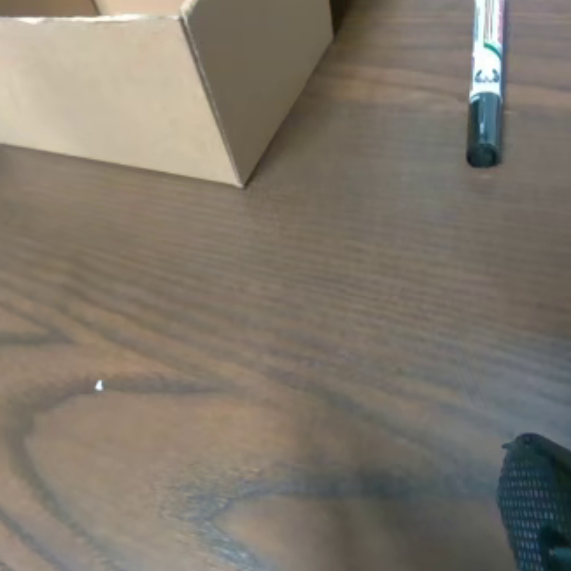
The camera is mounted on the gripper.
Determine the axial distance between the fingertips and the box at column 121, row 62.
Roughly 19.2 cm
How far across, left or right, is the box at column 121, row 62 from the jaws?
4.8 cm to the left
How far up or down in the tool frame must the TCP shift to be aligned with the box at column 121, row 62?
5.2 cm up
